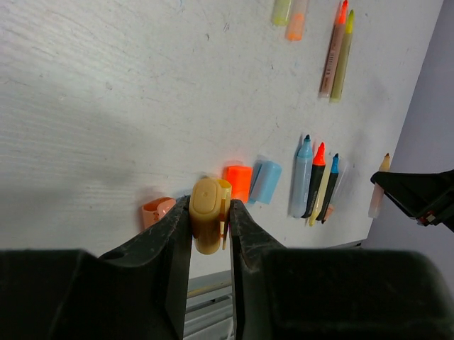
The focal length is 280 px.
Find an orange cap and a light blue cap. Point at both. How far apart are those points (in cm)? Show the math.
Orange cap: pixel (238, 175), depth ≈ 23.6 cm
Light blue cap: pixel (265, 184), depth ≈ 26.3 cm
Difference across the image ≈ 2.8 cm
Depth difference = 26.3 − 23.6 = 2.7 cm
Distance = √(difference across the image² + depth difference²) = √(2.8² + 2.7²) = 3.9 cm
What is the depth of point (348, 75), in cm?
37.2
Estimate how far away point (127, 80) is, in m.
0.158
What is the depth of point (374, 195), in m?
0.425
